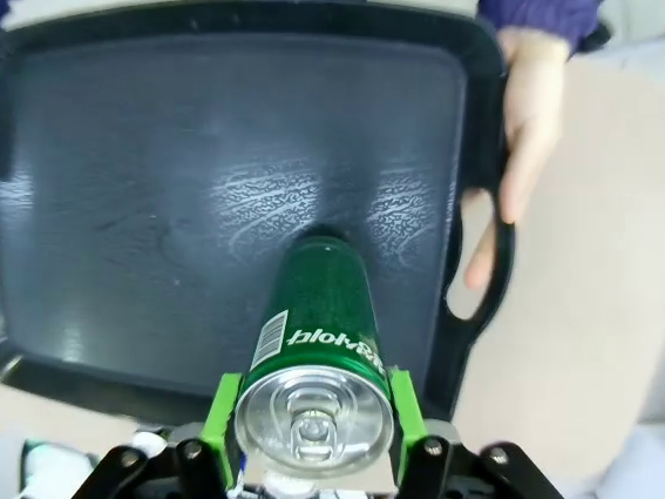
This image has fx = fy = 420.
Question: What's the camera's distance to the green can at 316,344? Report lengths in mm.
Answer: 122

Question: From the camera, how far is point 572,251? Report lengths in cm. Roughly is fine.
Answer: 45

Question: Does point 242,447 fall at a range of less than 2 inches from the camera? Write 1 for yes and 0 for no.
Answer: 0

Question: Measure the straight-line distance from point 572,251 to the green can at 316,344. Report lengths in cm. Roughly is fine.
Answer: 44

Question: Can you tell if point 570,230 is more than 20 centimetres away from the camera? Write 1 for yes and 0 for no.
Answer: 1

